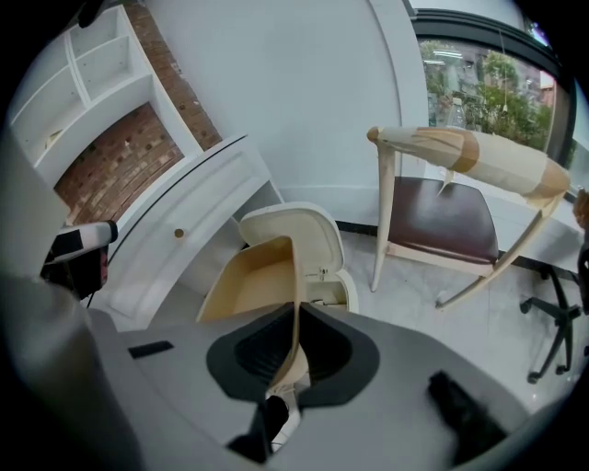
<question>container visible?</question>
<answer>Yes.</answer>
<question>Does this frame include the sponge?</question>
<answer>No.</answer>
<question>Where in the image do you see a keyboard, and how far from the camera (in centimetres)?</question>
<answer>There isn't a keyboard in this view.</answer>
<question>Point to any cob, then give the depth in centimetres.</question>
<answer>No cob in view, so I can't say.</answer>
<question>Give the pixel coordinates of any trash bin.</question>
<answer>(331, 294)</answer>
